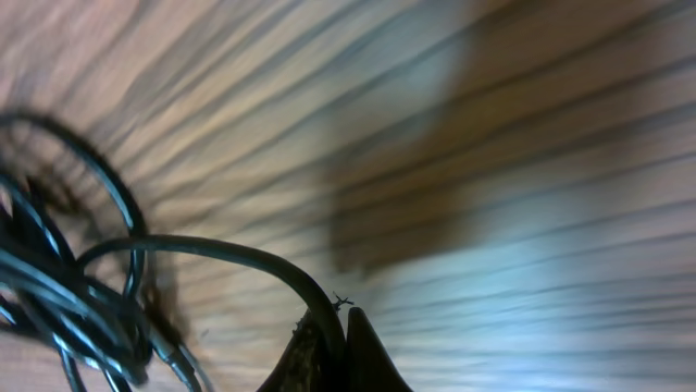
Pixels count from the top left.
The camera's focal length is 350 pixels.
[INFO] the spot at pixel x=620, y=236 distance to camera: 7.7 centimetres
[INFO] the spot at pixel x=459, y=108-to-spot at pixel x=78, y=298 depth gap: 5.9 centimetres
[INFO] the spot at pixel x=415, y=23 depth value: 7.2 centimetres
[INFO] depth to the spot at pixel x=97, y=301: 13.7 centimetres
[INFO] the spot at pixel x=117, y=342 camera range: 14.4 centimetres
